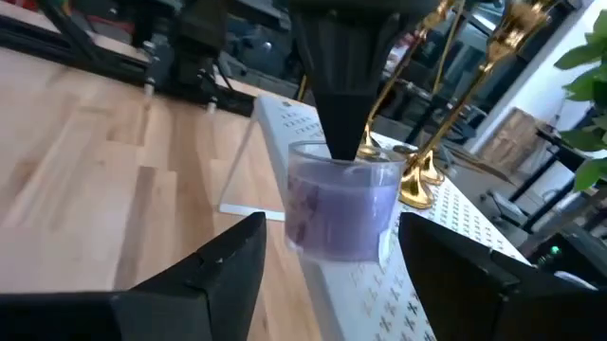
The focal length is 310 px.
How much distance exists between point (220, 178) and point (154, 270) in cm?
17.5

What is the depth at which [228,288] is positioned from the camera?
68 millimetres

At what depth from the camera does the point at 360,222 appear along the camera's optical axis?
0.119 m

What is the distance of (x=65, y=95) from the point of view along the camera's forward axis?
42.8 cm

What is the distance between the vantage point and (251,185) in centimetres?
45.1

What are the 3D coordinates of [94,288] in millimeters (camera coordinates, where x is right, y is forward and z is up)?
(-174, 246, -94)

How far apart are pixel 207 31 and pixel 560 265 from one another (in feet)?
9.323

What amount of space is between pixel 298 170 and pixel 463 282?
0.232 ft

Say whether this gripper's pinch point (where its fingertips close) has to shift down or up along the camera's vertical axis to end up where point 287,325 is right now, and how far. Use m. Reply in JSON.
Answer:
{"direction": "down", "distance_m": 0.130}

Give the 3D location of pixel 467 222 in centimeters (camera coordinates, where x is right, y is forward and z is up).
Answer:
(14.7, 28.5, -4.7)

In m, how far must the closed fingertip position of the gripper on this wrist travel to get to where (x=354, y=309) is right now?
0.055

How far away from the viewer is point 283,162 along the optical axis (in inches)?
8.61

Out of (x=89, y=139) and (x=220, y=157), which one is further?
(x=220, y=157)

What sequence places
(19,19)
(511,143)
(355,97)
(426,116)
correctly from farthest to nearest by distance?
(511,143) > (426,116) > (19,19) > (355,97)

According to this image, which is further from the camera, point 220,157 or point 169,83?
point 169,83

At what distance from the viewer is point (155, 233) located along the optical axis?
1.031 ft

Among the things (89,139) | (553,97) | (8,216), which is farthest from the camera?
(553,97)

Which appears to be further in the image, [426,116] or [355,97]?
[426,116]

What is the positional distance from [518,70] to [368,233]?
518.1cm

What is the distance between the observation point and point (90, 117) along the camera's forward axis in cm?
41.3

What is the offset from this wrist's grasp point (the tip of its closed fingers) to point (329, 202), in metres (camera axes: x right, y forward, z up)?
(-0.003, 0.007, 0.007)

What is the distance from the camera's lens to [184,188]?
0.387m

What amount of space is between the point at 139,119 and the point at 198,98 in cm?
14.3

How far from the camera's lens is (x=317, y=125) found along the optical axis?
12.35 inches

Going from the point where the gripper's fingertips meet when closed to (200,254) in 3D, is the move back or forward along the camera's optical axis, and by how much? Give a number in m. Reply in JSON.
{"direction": "back", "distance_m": 0.037}

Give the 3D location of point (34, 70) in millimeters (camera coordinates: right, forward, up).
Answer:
(-399, 441, 147)

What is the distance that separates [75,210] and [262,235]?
0.949 feet
